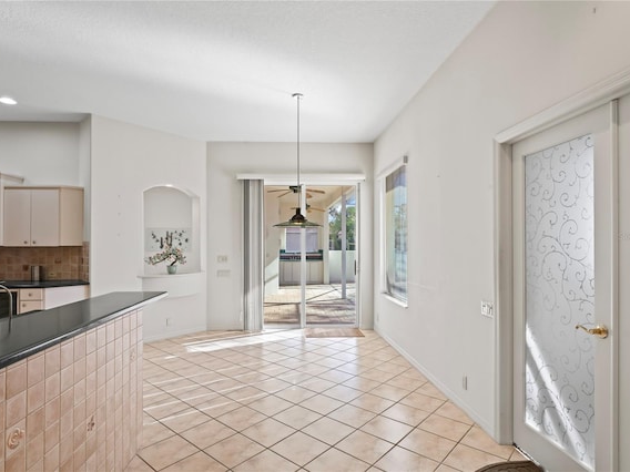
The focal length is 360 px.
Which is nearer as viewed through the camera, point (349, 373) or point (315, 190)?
point (349, 373)

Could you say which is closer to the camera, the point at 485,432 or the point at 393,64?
the point at 485,432

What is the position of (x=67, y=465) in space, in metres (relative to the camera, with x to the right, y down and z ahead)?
(-1.10, 1.02, 1.56)

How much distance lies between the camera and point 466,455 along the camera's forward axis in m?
2.43

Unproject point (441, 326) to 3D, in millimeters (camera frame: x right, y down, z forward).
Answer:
(1198, 855, 3454)

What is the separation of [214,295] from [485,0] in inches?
201

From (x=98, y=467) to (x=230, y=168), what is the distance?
473 centimetres

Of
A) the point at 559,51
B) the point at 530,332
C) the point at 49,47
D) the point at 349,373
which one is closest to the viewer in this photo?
the point at 559,51

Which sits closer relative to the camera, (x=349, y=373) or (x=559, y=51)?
(x=559, y=51)

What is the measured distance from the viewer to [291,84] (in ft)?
12.5

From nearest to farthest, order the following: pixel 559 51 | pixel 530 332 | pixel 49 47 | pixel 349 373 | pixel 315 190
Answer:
1. pixel 559 51
2. pixel 530 332
3. pixel 49 47
4. pixel 349 373
5. pixel 315 190

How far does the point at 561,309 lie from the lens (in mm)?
2121

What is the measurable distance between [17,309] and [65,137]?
2.37 m

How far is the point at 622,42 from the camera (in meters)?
1.63

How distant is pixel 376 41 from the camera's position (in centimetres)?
299

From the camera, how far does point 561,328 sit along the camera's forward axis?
212 cm

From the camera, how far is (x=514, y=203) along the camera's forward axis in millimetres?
2525

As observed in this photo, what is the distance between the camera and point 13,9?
2.50 m

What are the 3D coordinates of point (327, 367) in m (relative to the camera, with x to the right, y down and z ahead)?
(0.14, 1.52, 4.18)

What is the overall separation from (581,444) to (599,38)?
81.0 inches

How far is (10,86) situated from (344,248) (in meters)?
4.93

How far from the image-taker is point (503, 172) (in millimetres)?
2553

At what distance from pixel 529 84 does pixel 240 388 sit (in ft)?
11.2
